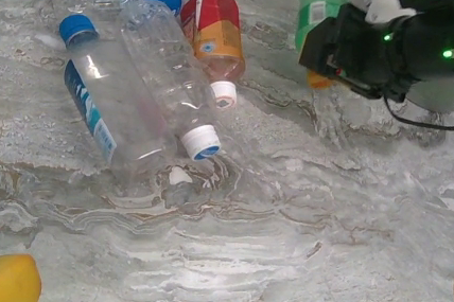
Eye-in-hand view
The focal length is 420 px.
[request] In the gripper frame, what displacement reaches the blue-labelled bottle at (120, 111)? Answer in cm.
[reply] left 9.9 centimeters, down 6.5 centimeters, forward 23.2 centimeters
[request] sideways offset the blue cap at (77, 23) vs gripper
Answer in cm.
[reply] left 15.1 centimeters
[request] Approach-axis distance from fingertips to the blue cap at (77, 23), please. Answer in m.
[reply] 0.305 meters
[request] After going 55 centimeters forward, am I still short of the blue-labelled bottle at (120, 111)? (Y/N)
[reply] N
